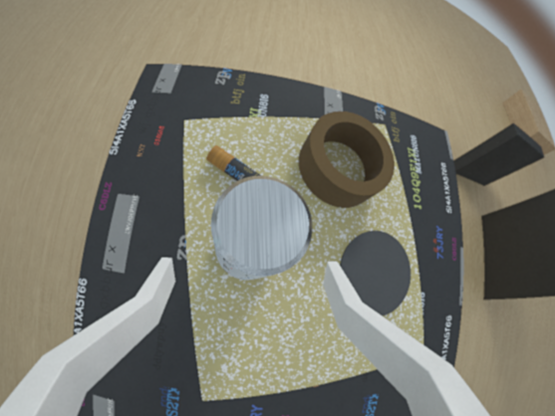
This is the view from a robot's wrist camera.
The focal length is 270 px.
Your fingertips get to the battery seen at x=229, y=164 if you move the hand 0.024 m to the left, 0.009 m up and 0.191 m forward.
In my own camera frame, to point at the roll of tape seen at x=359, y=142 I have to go up.
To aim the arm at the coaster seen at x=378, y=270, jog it 0.151 m to the right and 0.103 m down.
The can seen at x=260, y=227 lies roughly 0.057 m from the fingertips.
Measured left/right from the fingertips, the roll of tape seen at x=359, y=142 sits 0.136 m to the right.
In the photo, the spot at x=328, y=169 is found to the right of the gripper.
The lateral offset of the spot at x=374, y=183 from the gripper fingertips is 0.133 m to the right.
